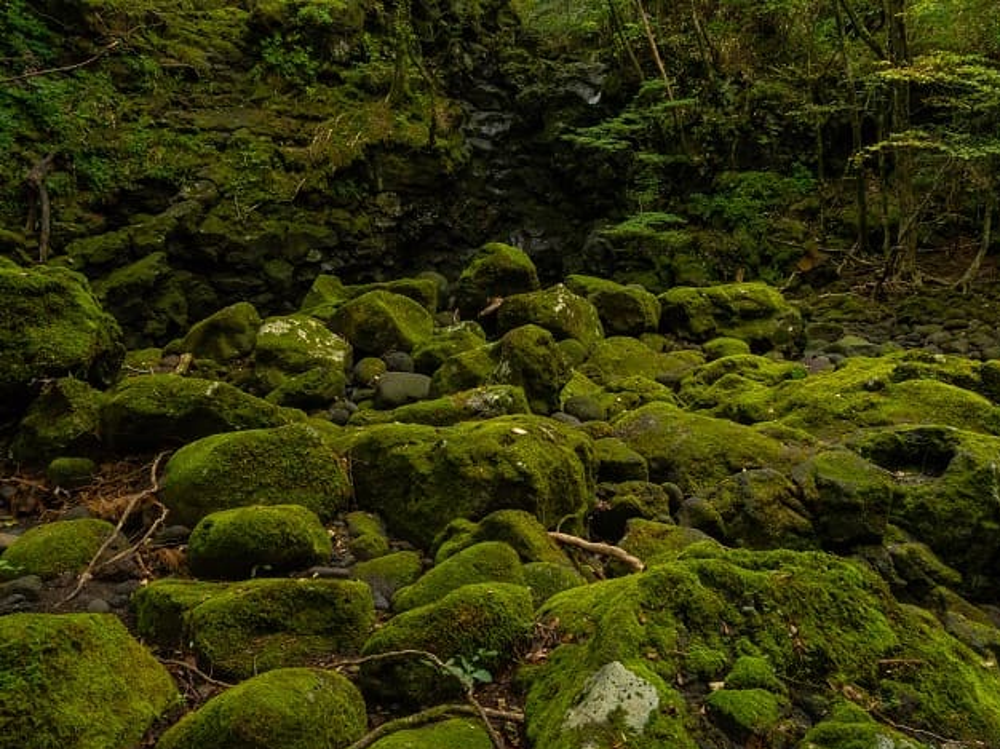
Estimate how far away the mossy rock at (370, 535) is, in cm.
480.9
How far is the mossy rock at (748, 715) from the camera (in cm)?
247.5
